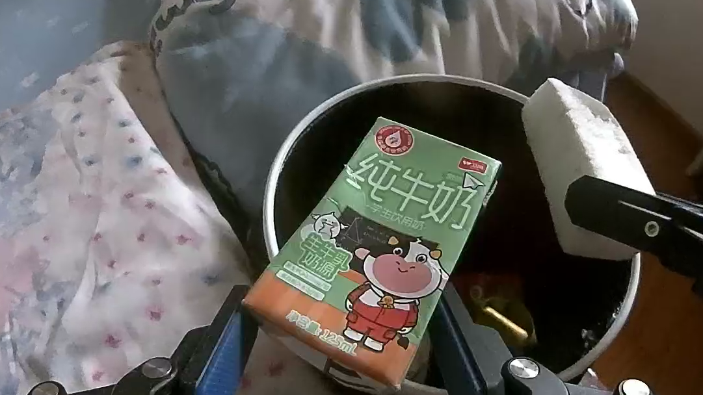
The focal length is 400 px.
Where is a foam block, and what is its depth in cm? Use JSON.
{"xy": [585, 167], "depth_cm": 12.9}
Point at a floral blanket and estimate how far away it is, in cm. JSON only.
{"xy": [97, 232], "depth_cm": 20.0}
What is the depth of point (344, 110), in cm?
23.7
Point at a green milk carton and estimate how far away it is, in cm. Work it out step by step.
Location: (381, 244)
Endpoints: (311, 213), (448, 277)
Span in the image = sqrt((448 - 311)^2 + (277 - 213)^2) = 151 px
Physical span: about 4.3 cm
Distance from the camera = focal length * physical span / span in the image = 400 * 4.3 / 151 = 11.4 cm
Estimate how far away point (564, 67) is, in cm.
37.0
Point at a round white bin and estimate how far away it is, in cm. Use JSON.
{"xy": [287, 152], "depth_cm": 20.8}
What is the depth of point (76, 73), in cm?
31.0
